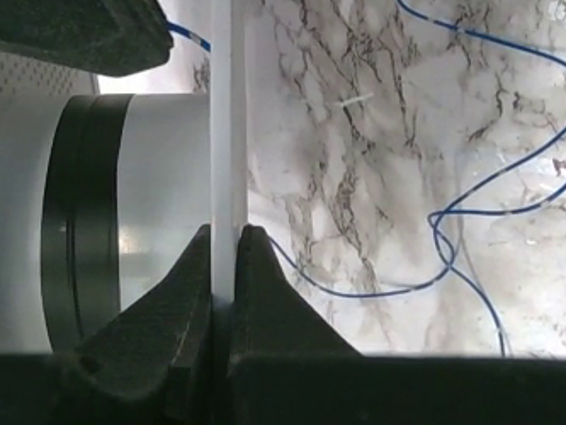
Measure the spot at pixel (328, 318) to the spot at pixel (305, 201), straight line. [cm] 7.2
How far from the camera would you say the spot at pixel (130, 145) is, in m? 0.160
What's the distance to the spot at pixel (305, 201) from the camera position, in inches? 13.3
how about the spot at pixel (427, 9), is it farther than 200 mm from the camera yep
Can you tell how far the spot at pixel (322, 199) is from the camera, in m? 0.331
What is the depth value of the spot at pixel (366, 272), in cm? 34.1
